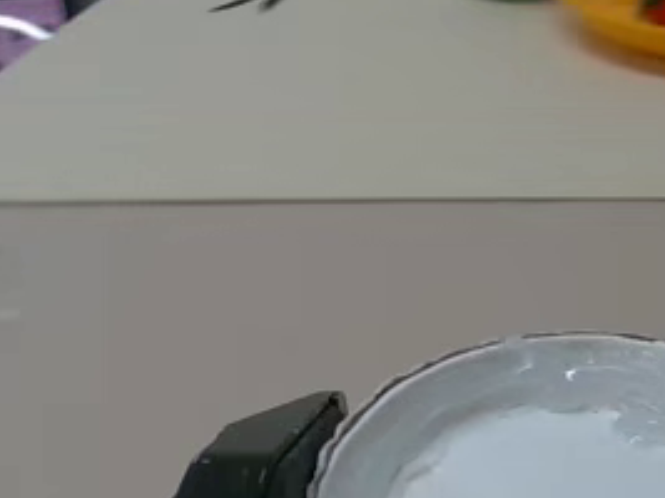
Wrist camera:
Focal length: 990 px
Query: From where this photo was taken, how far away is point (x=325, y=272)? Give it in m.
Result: Approximately 0.304m.
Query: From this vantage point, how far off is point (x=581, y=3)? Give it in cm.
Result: Approximately 46.9cm.
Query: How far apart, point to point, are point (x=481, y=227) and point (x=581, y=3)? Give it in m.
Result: Approximately 0.200m.
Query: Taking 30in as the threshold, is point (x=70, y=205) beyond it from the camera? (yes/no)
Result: No.
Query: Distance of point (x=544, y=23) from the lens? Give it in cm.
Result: Approximately 50.0cm.
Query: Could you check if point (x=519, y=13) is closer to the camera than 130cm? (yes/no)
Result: Yes.
